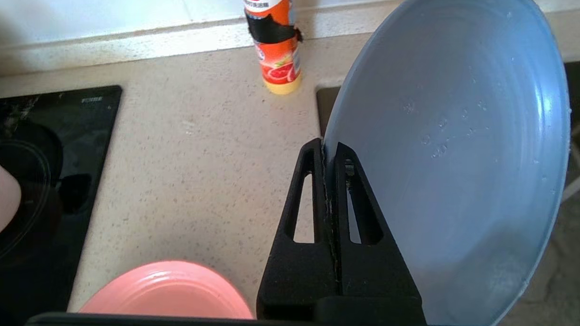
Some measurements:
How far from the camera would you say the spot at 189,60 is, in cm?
The camera is 53.2 cm from the spot at 189,60.

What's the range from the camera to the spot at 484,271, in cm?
Depth: 20.4 cm.

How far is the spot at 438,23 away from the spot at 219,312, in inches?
It comes to 12.3 in.

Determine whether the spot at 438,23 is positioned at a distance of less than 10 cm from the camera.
Nope

